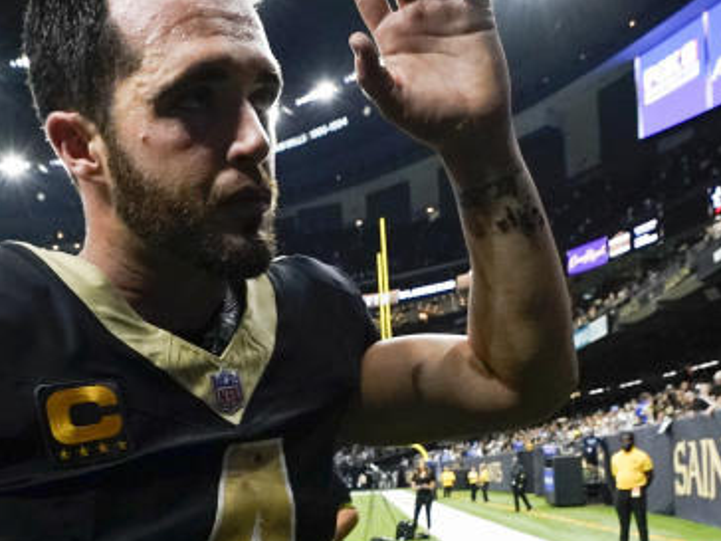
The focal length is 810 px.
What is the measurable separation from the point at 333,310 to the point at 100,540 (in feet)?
2.23

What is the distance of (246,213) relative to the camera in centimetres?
116

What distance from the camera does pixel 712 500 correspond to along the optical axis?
1675 centimetres

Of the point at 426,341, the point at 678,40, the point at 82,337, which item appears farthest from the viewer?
the point at 678,40

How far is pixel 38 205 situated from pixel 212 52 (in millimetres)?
64461

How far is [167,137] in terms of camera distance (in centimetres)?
115

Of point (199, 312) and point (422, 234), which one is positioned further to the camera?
point (422, 234)

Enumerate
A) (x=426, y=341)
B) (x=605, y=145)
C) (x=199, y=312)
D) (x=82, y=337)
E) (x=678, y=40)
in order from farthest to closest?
(x=605, y=145)
(x=678, y=40)
(x=426, y=341)
(x=199, y=312)
(x=82, y=337)

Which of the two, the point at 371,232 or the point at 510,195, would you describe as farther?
the point at 371,232

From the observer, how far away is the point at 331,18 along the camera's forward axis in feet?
109

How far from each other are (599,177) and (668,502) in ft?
85.1

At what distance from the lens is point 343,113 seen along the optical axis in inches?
1964

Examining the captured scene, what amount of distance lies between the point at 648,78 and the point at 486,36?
3454cm

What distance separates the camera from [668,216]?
3573 centimetres

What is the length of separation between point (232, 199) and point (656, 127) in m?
33.4

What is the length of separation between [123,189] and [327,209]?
191 feet

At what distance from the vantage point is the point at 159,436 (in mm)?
1091

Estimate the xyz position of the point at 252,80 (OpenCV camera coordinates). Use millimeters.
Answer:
(-169, -278, 1237)

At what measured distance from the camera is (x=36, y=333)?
105cm

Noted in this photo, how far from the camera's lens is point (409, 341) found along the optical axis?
1.63m

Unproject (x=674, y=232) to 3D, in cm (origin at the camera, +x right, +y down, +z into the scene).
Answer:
(1252, -130, 3569)

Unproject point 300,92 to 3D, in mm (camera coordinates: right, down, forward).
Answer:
(-3249, -8523, 40854)
